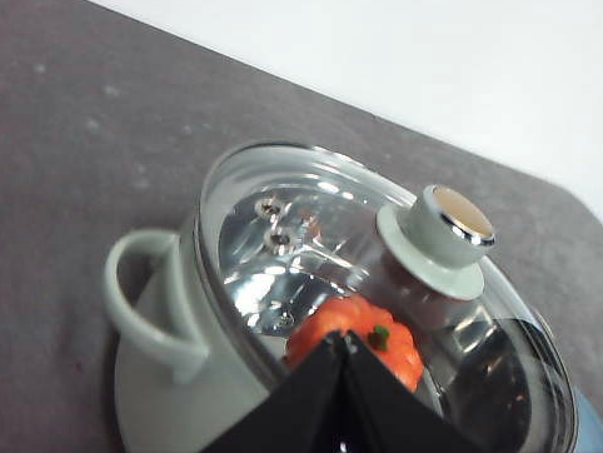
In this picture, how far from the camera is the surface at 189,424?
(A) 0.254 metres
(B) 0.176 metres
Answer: A
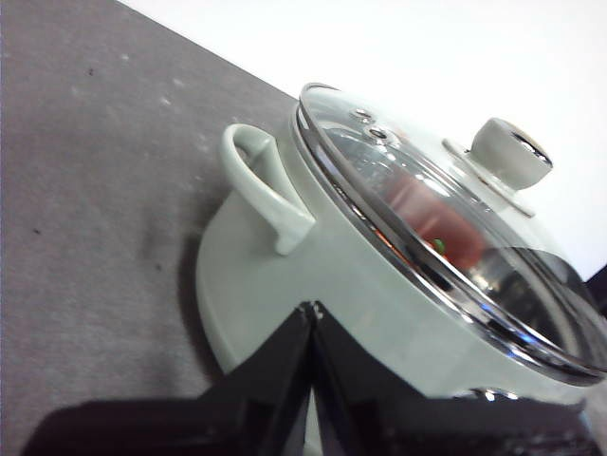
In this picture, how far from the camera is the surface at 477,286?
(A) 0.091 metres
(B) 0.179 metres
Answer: B
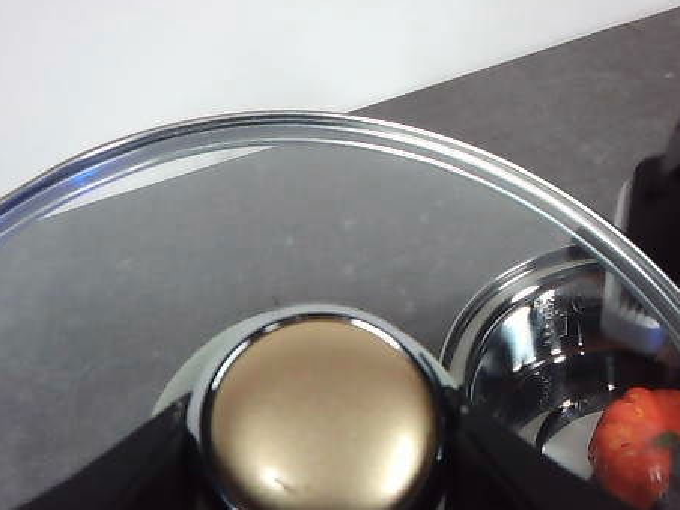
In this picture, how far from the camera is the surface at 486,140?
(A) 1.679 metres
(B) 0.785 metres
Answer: B
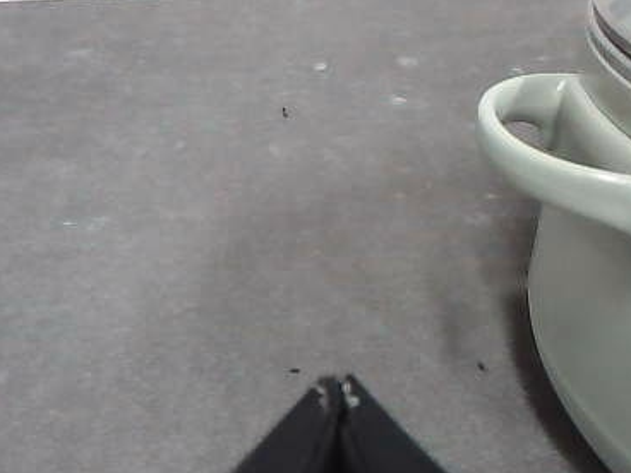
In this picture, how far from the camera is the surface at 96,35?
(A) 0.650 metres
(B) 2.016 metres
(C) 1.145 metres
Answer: A
